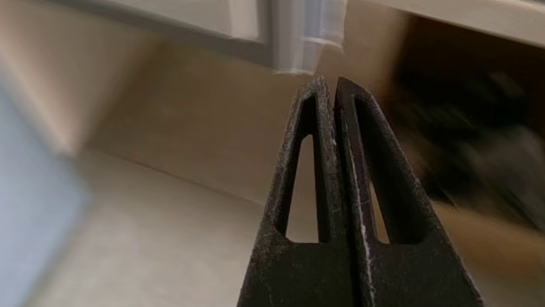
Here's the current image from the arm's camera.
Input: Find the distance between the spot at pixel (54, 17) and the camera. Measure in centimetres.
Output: 95.6 centimetres
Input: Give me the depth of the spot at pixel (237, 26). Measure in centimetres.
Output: 39.5 centimetres
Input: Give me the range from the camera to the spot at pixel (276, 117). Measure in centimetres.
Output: 136.0 centimetres
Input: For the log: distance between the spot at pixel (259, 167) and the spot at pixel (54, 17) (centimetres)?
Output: 60.1 centimetres
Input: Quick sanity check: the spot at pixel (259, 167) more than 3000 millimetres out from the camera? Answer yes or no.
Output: no
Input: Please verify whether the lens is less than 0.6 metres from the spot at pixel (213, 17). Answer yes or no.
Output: yes
